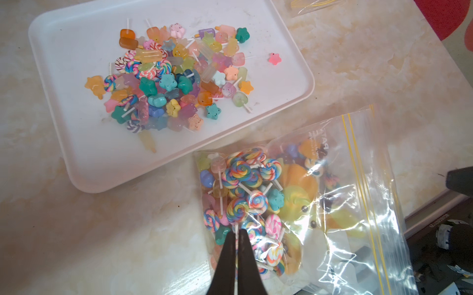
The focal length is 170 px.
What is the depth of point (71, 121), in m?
0.228
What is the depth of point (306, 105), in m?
0.283
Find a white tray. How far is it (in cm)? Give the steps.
Pixel: (74, 34)
Edge pixels: (50, 108), (292, 38)
Span in pixels = sqrt((292 - 50)^2 + (108 - 38)^2) = 252 px
Real span: about 38.6 cm
Depth = focal length * real span / span in pixels = 170 * 38.6 / 252 = 26.0 cm
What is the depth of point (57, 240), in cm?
20.1
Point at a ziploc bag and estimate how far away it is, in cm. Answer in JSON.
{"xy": [326, 186], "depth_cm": 20.3}
